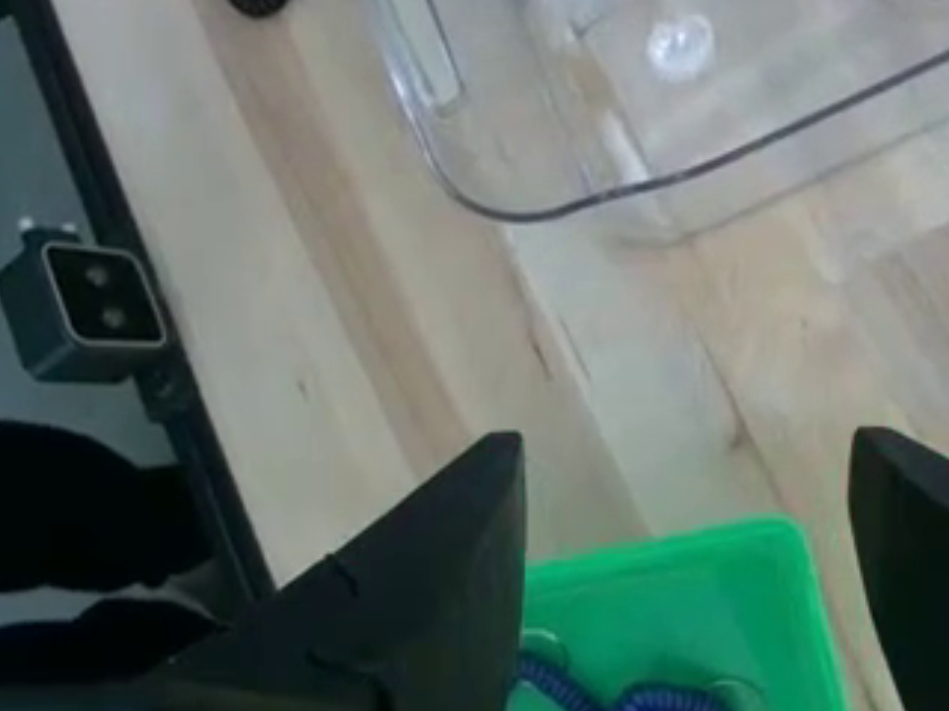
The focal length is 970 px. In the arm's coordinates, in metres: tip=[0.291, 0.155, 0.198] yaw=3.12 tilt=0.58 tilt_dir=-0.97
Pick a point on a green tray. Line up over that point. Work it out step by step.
Green tray: pixel (689, 608)
Spot straight below the gripper: (883, 446)
Error right in the picture ≈ -0.060 m
Error up in the picture ≈ -0.053 m
Picture right, in the arm's axes = (cos(yaw), sin(yaw)) = (cos(3.12), sin(3.12)) = (-1.000, 0.022)
Picture up, in the arm's axes = (-sin(yaw), cos(yaw)) = (-0.022, -1.000)
Move = error right * picture right + error up * picture up = -0.060 * (-1.000, 0.022) + (-0.053) * (-0.022, -1.000) = (0.061, 0.052) m
New position = tip + move = (0.291, 0.155) + (0.061, 0.052) = (0.352, 0.207) m
Distance to move = sqrt(0.061^2 + 0.052^2) = 0.080 m
Lined up before the move (within 0.02 m)? 0.080 >= 0.02, so no
